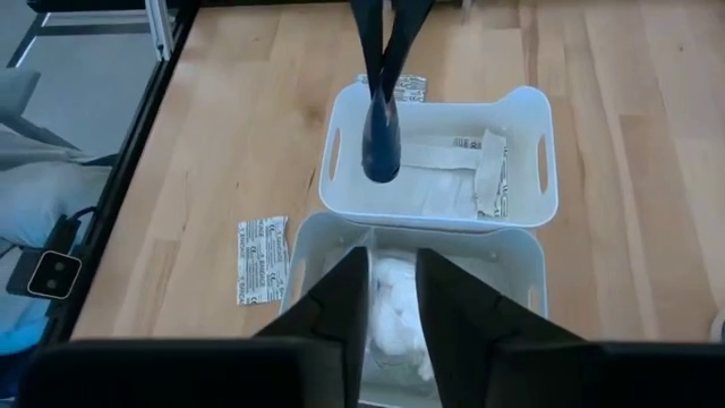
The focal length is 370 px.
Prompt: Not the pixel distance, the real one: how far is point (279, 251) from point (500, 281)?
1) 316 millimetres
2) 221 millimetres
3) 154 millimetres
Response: 2)

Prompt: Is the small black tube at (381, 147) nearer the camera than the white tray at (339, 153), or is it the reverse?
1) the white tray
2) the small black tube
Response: 2)

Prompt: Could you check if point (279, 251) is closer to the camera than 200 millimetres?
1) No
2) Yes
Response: 1)

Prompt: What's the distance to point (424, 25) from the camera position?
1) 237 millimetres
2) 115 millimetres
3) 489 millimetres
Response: 3)

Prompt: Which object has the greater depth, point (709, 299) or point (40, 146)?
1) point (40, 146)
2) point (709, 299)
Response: 1)

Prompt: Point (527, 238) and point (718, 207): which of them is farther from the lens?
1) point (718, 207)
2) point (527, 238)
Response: 1)

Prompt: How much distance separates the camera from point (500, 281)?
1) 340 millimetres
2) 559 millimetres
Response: 1)

